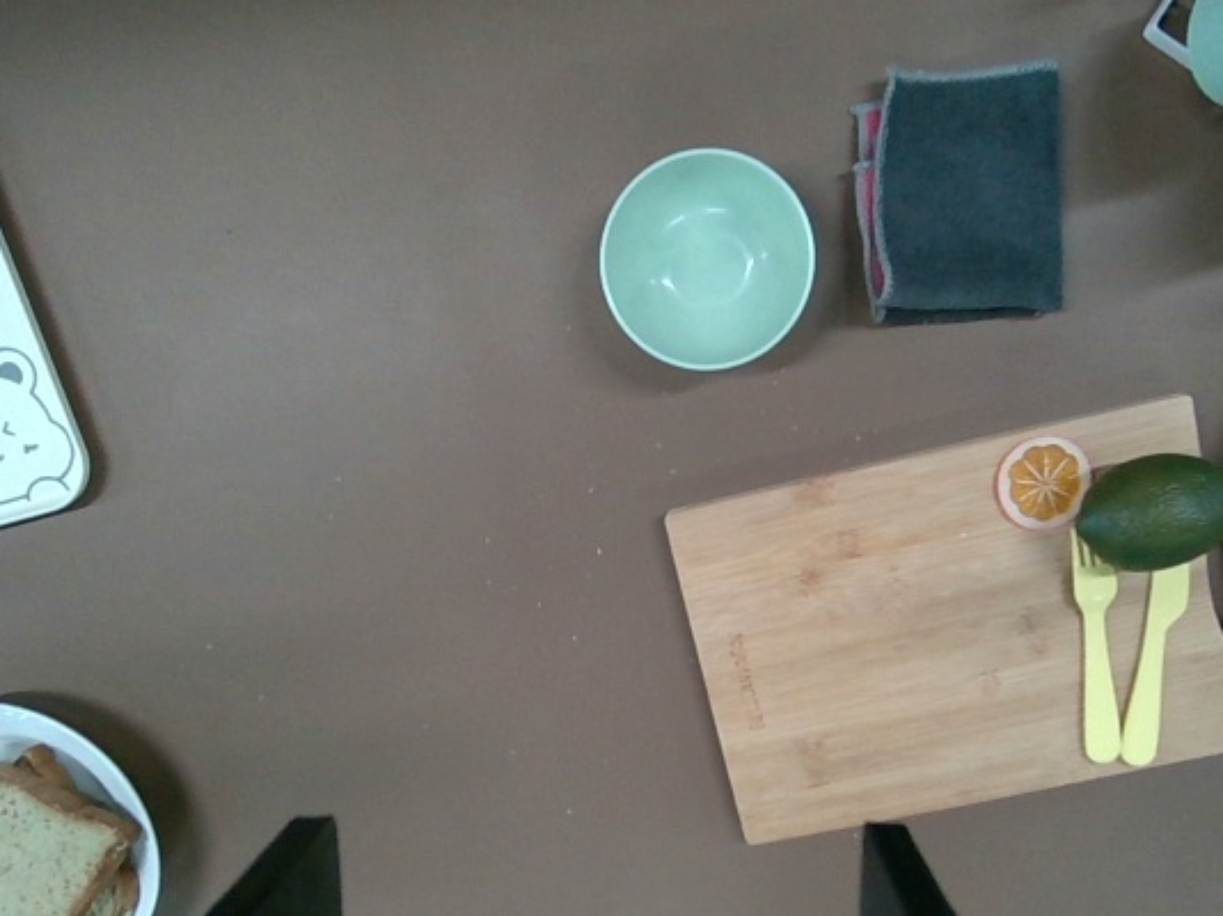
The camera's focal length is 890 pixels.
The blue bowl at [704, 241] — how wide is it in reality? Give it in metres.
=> Around 0.120 metres.
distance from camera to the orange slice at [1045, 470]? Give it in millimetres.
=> Around 540 millimetres.
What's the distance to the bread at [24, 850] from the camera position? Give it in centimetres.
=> Around 59.4 centimetres.
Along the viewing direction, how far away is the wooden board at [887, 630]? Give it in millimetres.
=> Around 570 millimetres.
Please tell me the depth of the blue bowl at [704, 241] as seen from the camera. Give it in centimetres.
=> Around 52.8 centimetres.
